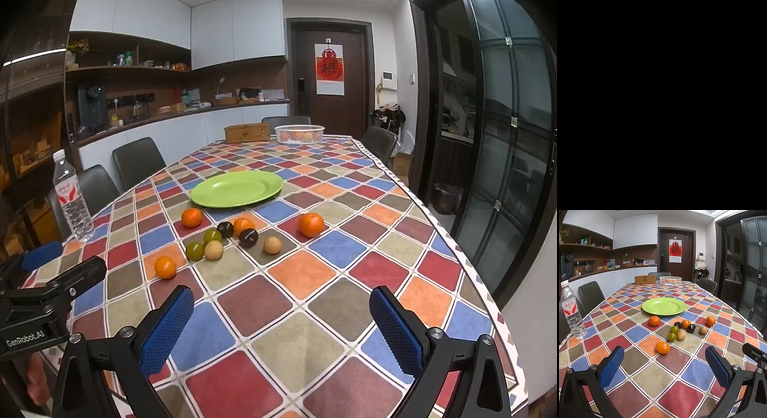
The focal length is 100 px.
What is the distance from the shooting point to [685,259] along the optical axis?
2.358 meters

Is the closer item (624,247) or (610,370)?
(610,370)

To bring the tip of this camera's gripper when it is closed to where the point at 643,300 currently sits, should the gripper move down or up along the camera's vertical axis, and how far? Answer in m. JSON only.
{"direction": "up", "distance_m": 0.126}

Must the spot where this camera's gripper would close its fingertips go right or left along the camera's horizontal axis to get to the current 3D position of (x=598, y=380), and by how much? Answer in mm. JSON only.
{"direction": "left", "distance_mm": 51}

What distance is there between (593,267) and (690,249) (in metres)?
2.426

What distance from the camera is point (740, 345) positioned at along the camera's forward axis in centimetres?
24.8

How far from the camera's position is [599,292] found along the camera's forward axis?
1.109m

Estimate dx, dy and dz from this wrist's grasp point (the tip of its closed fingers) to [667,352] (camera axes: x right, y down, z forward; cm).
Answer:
(1.1, 6.3, 12.1)

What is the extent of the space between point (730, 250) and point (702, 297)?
2.376m

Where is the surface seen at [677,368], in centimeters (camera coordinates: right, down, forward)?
(3.4, 12.7, 20.5)

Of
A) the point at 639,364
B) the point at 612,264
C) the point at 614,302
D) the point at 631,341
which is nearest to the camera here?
the point at 639,364

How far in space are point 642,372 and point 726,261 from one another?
2.379 meters

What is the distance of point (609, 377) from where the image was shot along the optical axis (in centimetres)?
6.6

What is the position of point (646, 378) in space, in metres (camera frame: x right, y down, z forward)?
(-0.036, 0.140, 0.180)

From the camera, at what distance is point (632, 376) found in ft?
0.597

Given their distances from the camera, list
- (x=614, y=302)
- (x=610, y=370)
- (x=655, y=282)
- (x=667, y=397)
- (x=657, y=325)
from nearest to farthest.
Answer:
(x=610, y=370) → (x=667, y=397) → (x=657, y=325) → (x=614, y=302) → (x=655, y=282)

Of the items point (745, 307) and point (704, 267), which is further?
point (704, 267)

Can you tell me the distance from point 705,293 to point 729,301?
6.140ft

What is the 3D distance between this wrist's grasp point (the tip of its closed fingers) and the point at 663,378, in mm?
112

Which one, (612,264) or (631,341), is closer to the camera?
(631,341)

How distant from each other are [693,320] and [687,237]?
2757 millimetres

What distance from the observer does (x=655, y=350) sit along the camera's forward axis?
0.260 metres

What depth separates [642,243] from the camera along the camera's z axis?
1699 millimetres

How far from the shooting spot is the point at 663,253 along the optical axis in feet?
7.413

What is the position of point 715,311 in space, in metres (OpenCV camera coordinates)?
(0.290, -0.018, 0.489)

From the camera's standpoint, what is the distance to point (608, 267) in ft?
6.428

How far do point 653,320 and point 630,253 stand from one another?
2.379 meters
